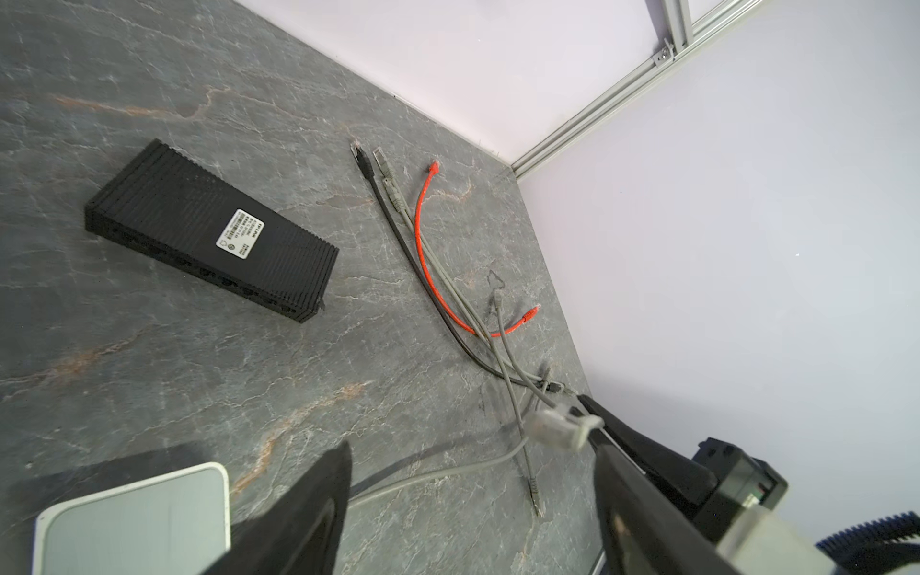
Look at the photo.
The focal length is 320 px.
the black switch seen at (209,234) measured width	6.9 cm.
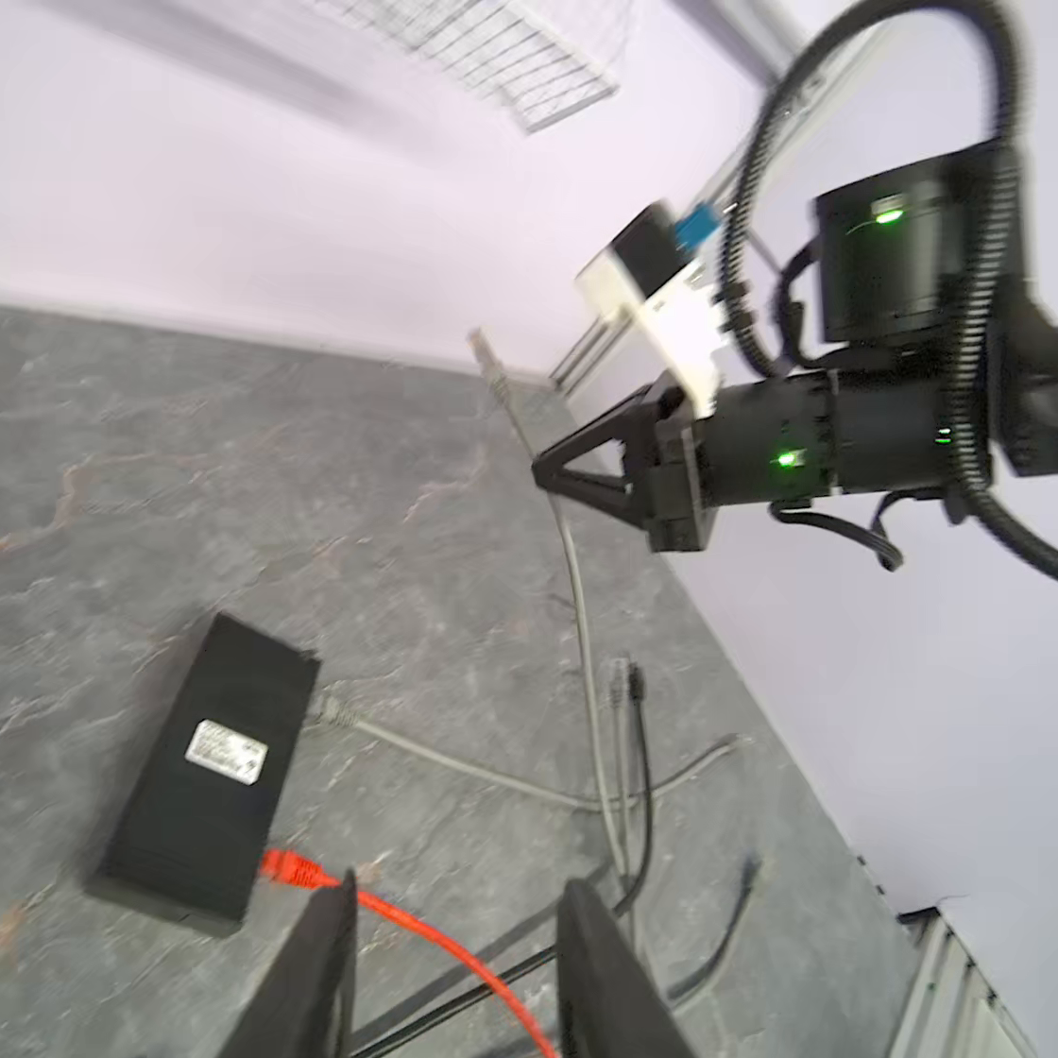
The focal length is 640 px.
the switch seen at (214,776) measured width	6.8 cm.
